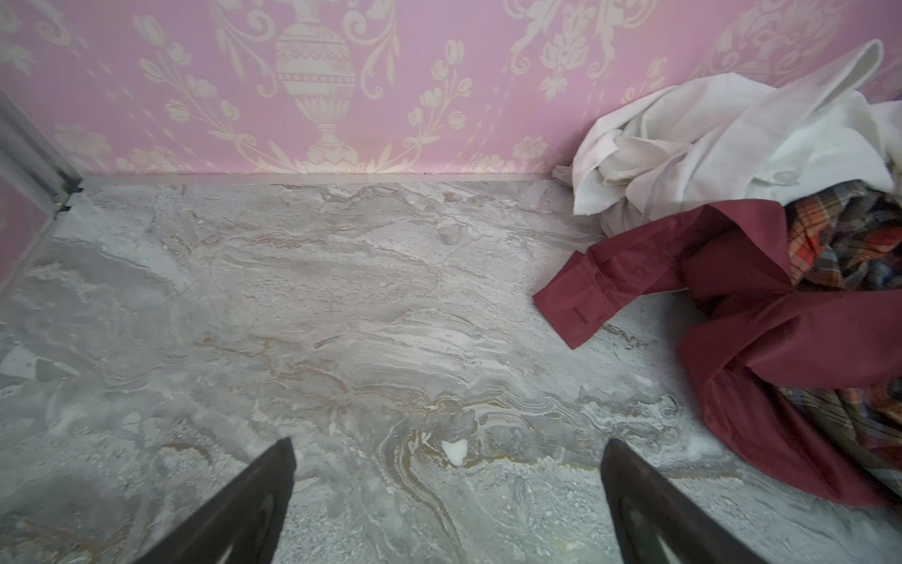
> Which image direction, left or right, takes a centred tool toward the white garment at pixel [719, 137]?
Right.
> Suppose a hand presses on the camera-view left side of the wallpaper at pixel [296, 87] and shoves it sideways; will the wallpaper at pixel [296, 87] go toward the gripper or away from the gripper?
Toward the gripper.
